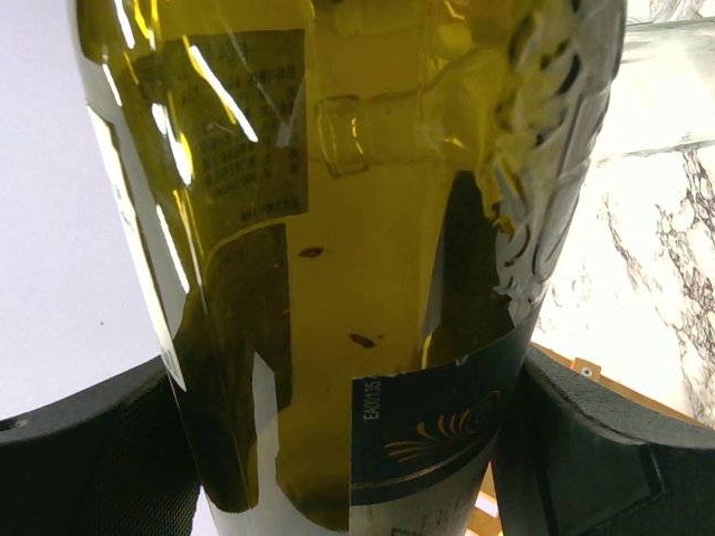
<question>As seen in the photo, which lies farther from the camera: pixel (420,302) or pixel (76,225)?</question>
<answer>pixel (76,225)</answer>
<question>Camera distance of pixel (232,458)?</question>
<answer>8.0cm</answer>
<question>camera to pixel (355,231) distance pls</question>
<answer>6.0cm</answer>
<question>Pixel (528,135) is how far from the camera?</question>
<answer>6.0cm</answer>
